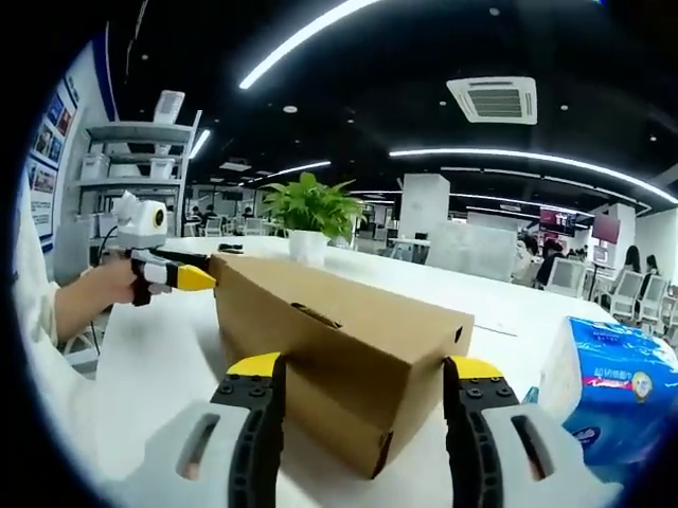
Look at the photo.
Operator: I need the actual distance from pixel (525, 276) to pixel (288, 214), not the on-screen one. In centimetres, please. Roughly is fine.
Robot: 270 cm
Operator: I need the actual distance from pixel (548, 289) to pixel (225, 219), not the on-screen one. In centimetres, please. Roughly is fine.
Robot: 623 cm
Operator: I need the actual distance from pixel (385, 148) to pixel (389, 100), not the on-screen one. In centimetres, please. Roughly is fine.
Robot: 157 cm
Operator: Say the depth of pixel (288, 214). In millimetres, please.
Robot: 750 mm
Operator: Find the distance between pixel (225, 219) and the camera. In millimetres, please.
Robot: 4761 mm
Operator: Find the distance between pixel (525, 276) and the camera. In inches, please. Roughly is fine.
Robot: 84 in
